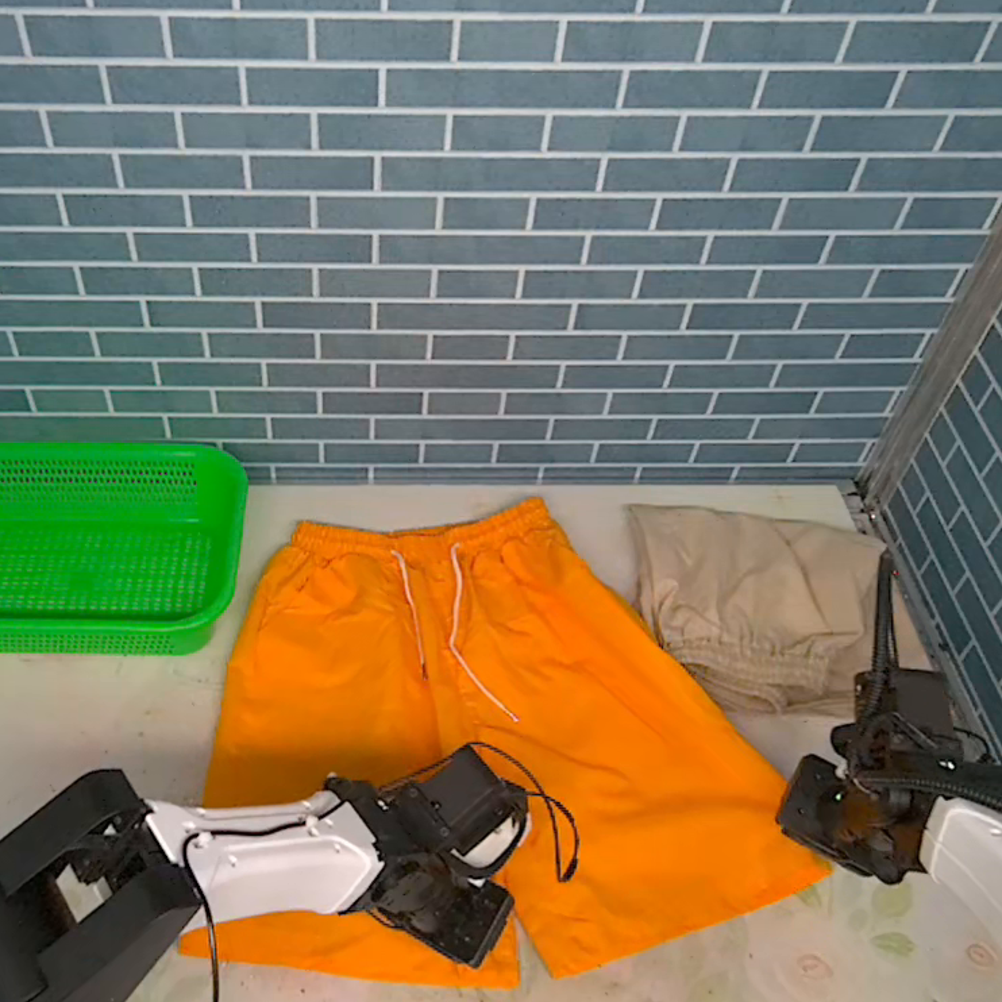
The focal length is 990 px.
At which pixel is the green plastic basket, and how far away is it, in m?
(10, 548), 1.182 m
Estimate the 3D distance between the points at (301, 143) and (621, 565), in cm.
58.4
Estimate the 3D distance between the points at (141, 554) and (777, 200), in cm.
78.6
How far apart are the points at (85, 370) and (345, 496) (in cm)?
34.2
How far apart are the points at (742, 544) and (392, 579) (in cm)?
40.8
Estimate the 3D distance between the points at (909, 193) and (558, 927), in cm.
79.1
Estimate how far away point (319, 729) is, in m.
1.022
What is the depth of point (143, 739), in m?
1.020
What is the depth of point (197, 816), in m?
0.547
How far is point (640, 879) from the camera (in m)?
0.910
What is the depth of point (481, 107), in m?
0.921
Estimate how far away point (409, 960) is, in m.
0.857
